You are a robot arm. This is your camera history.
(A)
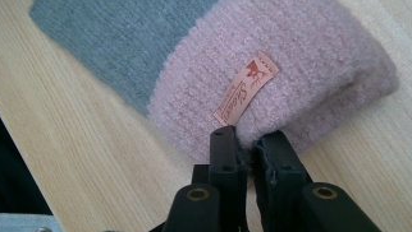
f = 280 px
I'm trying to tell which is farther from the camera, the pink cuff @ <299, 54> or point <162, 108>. point <162, 108>
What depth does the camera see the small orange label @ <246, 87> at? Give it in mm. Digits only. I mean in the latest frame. 108
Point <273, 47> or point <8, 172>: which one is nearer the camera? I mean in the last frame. point <273, 47>
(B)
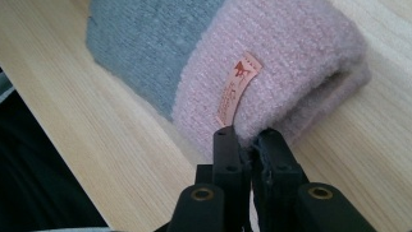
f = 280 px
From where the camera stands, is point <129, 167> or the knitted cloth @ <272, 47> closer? knitted cloth @ <272, 47>
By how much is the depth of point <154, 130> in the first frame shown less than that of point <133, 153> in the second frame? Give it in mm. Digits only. 42
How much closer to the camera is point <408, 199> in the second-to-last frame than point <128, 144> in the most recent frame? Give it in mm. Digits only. 79
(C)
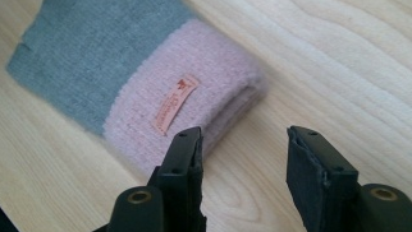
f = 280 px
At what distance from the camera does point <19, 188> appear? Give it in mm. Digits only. 193
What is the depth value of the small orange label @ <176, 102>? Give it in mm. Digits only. 151
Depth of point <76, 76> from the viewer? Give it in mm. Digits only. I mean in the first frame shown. 160
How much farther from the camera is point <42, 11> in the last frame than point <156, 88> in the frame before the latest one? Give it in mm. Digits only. 37
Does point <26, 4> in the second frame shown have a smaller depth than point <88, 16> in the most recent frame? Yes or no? No
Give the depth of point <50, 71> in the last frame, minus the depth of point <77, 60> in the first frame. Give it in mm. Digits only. 37
